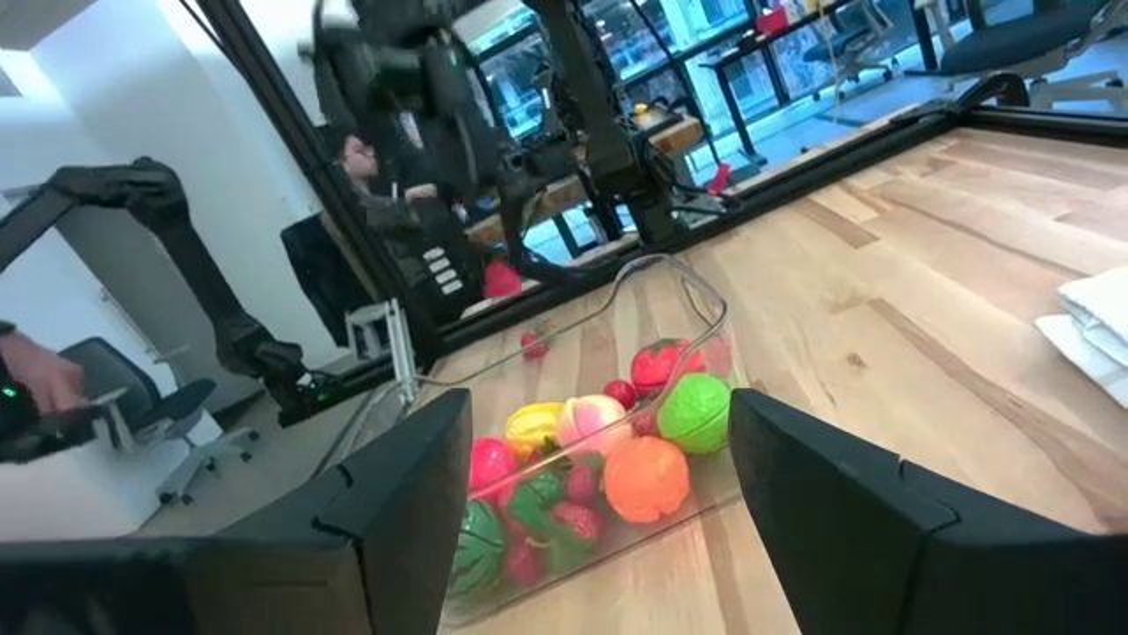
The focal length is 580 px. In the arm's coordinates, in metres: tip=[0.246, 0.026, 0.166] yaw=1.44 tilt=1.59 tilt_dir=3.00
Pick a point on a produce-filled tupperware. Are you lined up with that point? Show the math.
Produce-filled tupperware: at (596, 470)
Going straight down, the gripper lands: below the picture
Gap right in the picture ≈ -0.049 m
Gap up in the picture ≈ 0.166 m
Picture right, in the arm's axes = (cos(yaw), sin(yaw)) = (cos(1.44), sin(1.44)) = (0.130, 0.991)
Picture up, in the arm's axes = (-sin(yaw), cos(yaw)) = (-0.991, 0.130)
Move = gap right × picture right + gap up × picture up = -0.049 × (0.130, 0.991) + 0.166 × (-0.991, 0.130) = (-0.171, -0.027) m
New position = tip + move = (0.246, 0.026) + (-0.171, -0.027) = (0.075, -0.001) m
Distance to move = √((-0.171)² + (-0.027)²) = 0.173 m
Lined up (within 0.02 m)? 0.173 ≥ 0.02, so no
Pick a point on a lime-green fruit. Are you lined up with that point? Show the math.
Lime-green fruit: at (695, 408)
Going straight down, the gripper lands: below the picture
Gap right in the picture ≈ 0.012 m
Gap up in the picture ≈ 0.175 m
Picture right, in the arm's axes = (cos(yaw), sin(yaw)) = (cos(1.44), sin(1.44)) = (0.130, 0.991)
Picture up, in the arm's axes = (-sin(yaw), cos(yaw)) = (-0.991, 0.130)
Move = gap right × picture right + gap up × picture up = 0.012 × (0.130, 0.991) + 0.175 × (-0.991, 0.130) = (-0.172, 0.035) m
New position = tip + move = (0.246, 0.026) + (-0.172, 0.035) = (0.074, 0.061) m
Distance to move = √((-0.172)² + 0.035²) = 0.176 m
Lined up (within 0.02 m)? 0.176 ≥ 0.02, so no
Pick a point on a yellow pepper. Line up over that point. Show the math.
Yellow pepper: at (531, 425)
Going straight down, the gripper lands: below the picture
Gap right in the picture ≈ -0.088 m
Gap up in the picture ≈ 0.232 m
Picture right, in the arm's axes = (cos(yaw), sin(yaw)) = (cos(1.44), sin(1.44)) = (0.130, 0.991)
Picture up, in the arm's axes = (-sin(yaw), cos(yaw)) = (-0.991, 0.130)
Move = gap right × picture right + gap up × picture up = -0.088 × (0.130, 0.991) + 0.232 × (-0.991, 0.130) = (-0.241, -0.057) m
New position = tip + move = (0.246, 0.026) + (-0.241, -0.057) = (0.005, -0.031) m
Distance to move = √((-0.241)² + (-0.057)²) = 0.248 m
Lined up before the move (within 0.02 m)? 0.248 ≥ 0.02, so no
